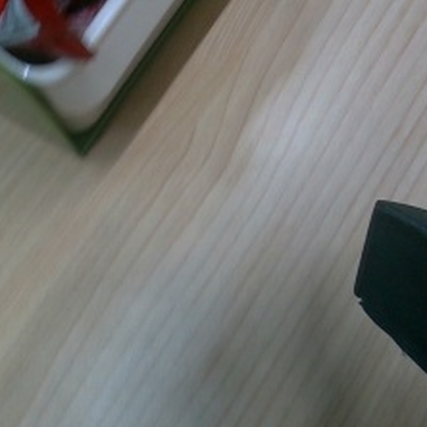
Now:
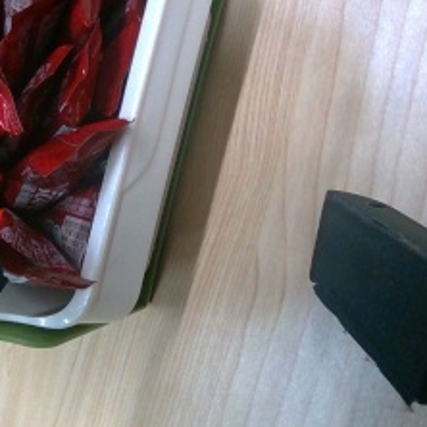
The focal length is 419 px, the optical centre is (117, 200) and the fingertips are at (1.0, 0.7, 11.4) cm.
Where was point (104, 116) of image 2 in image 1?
out of view
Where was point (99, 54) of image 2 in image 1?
out of view
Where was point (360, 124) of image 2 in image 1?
[307, 47]
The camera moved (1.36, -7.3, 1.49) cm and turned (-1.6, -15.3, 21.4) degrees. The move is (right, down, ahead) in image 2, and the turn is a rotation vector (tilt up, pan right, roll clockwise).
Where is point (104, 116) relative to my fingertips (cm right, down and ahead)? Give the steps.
In image 1: out of view, so can't triangulate
Estimated depth ≈ 11.9 cm
Right of the camera = (x - centre x) · depth / focal length = (104 - 117) · 11.9 / 419 = -0.4 cm
Down from the camera = (y - centre y) · depth / focal length = (116 - 200) · 11.9 / 419 = -2.4 cm
Offset = (right, down, depth) - fingertips = (-0.4, -2.4, 11.9) - (1.0, 0.7, 11.4) = (-1.4, -3.1, 0.5) cm
Would the fingertips close on that exact spot? no
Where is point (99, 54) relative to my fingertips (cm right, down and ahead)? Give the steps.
In image 1: out of view, so can't triangulate
Estimated depth ≈ 12.1 cm
Right of the camera = (x - centre x) · depth / focal length = (99 - 117) · 12.1 / 419 = -0.5 cm
Down from the camera = (y - centre y) · depth / focal length = (54 - 200) · 12.1 / 419 = -4.2 cm
Offset = (right, down, depth) - fingertips = (-0.5, -4.2, 12.1) - (1.0, 0.7, 11.4) = (-1.5, -4.9, 0.7) cm
Would the fingertips close on that exact spot? no
